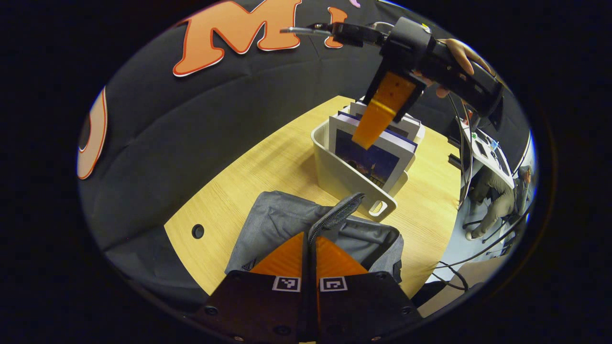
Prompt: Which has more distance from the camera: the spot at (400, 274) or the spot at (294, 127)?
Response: The spot at (294, 127)

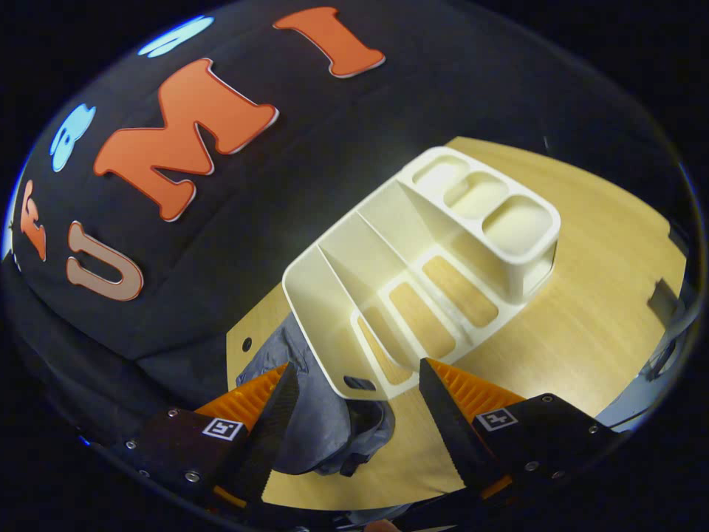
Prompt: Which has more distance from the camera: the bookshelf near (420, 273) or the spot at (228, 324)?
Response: The spot at (228, 324)

